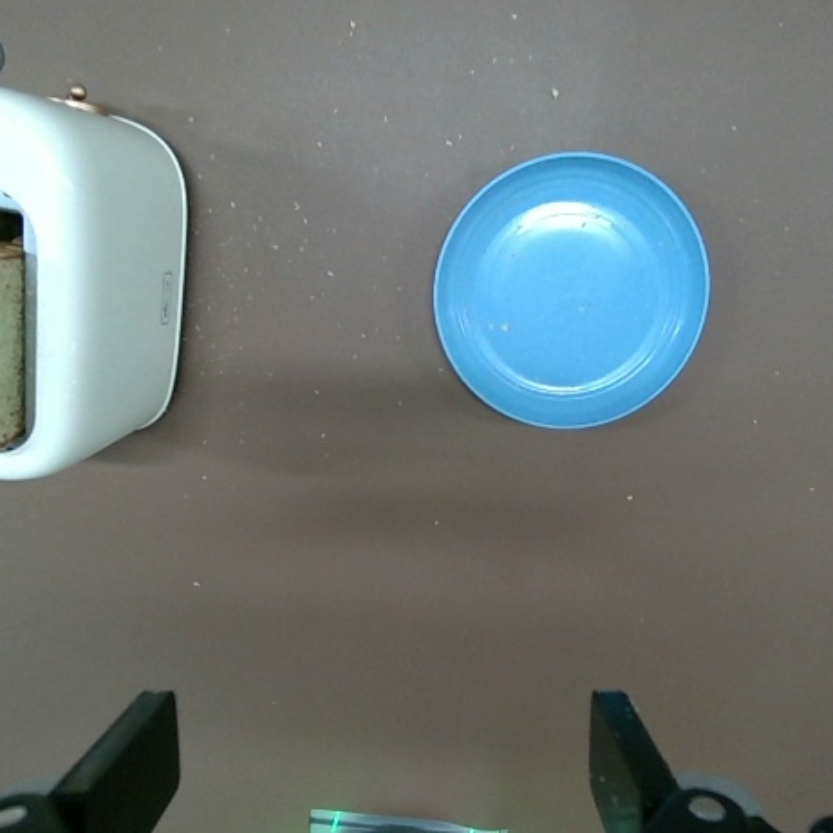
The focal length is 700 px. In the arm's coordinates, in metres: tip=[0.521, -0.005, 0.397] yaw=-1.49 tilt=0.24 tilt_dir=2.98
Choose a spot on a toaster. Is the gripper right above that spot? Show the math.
Toaster: at (91, 253)
Going straight down, the gripper lands at: (446, 358)
Error right in the picture ≈ -0.194 m
Error up in the picture ≈ 0.091 m
Picture right, in the arm's axes = (cos(yaw), sin(yaw)) = (cos(-1.49), sin(-1.49)) = (0.081, -0.997)
Picture up, in the arm's axes = (-sin(yaw), cos(yaw)) = (0.997, 0.081)
Move = error right × picture right + error up × picture up = -0.194 × (0.081, -0.997) + 0.091 × (0.997, 0.081) = (0.075, 0.201) m
Target = tip + move = (0.521, -0.005) + (0.075, 0.201) = (0.596, 0.196) m
Length of the move = √(0.075² + 0.201²) = 0.215 m
Lined up (within 0.02 m)? 0.215 ≥ 0.02, so no
